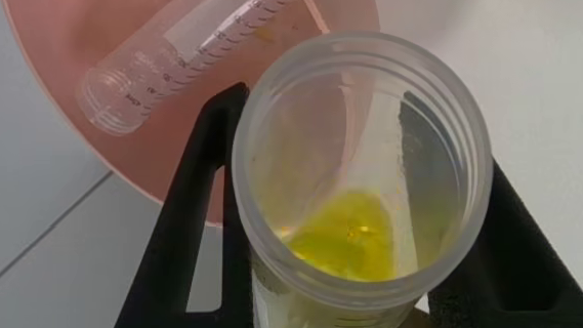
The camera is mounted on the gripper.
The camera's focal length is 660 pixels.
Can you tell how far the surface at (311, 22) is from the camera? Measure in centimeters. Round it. It's roughly 27 centimeters from the lens.
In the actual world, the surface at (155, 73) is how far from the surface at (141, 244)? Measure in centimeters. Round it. 29 centimeters
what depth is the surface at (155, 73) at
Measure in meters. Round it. Roughly 0.25 meters.
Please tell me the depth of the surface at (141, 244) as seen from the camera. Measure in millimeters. It's roughly 519 millimeters from the lens.
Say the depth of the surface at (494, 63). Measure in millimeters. Roughly 250 millimeters from the viewpoint.
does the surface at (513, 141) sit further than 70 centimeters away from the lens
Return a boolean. False
